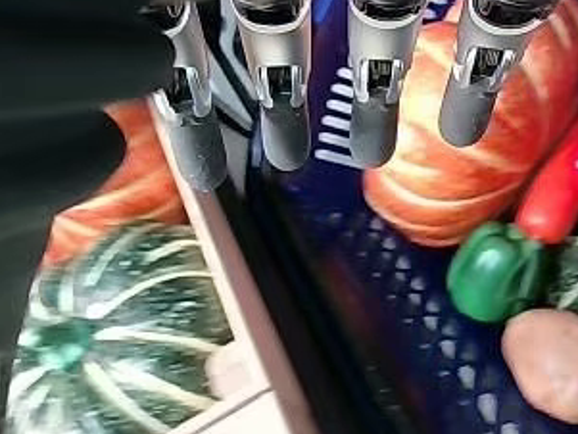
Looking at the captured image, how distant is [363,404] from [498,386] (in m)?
0.14

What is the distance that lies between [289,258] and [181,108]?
0.34 meters

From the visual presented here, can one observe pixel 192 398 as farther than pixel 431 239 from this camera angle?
No

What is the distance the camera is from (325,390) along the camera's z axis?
1.245ft

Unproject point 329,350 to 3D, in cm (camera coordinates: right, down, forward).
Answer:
(2.8, 9.3, 41.1)

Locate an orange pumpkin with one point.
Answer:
[116,175]

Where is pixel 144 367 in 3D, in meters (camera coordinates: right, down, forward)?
(-0.103, 0.109, 0.432)

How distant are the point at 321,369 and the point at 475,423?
140 millimetres

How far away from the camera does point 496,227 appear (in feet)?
1.60

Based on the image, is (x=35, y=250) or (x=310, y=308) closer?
(x=35, y=250)

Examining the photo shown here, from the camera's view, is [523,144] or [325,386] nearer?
[325,386]

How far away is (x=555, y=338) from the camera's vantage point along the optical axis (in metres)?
0.42

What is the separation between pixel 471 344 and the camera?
0.48 m

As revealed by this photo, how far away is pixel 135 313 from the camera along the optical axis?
17.93 inches

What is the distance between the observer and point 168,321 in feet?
1.46

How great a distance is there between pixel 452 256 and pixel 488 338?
81mm

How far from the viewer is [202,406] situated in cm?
40.9

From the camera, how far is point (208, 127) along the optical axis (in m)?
0.16
